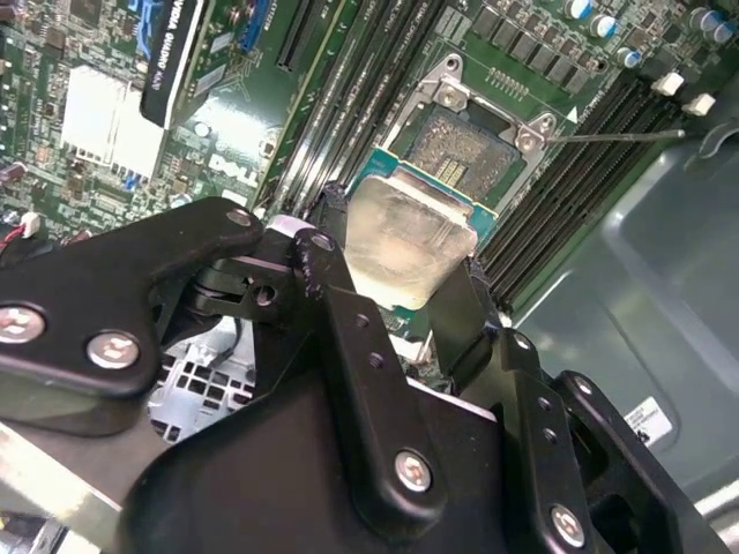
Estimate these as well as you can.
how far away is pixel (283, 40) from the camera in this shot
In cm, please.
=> 20.4cm
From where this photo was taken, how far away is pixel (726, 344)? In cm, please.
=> 17.0cm
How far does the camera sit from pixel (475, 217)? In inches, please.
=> 5.6in
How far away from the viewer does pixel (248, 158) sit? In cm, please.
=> 23.6cm
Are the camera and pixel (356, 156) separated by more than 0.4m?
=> no
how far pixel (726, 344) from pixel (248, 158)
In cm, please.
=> 22.4cm
